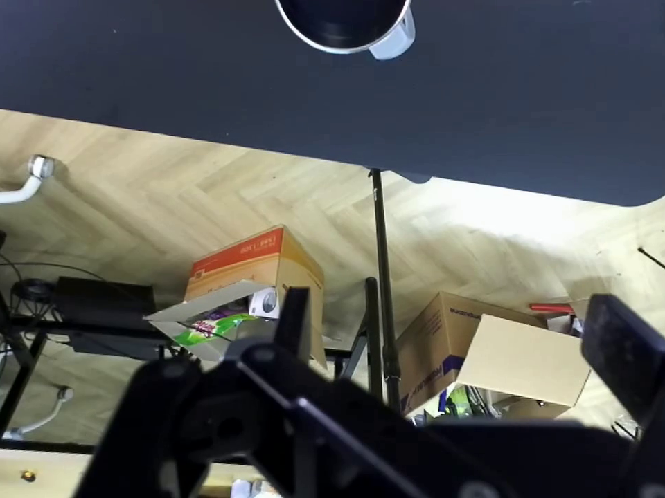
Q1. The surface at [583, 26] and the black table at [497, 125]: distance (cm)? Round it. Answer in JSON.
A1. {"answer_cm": 14}

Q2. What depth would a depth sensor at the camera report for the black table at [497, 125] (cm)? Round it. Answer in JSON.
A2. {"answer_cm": 64}

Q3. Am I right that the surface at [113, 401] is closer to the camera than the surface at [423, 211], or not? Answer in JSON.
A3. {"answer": false}

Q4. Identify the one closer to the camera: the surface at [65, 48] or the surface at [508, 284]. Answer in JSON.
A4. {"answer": "surface at [65, 48]"}

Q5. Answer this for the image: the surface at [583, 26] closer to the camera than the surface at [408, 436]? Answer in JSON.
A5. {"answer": false}

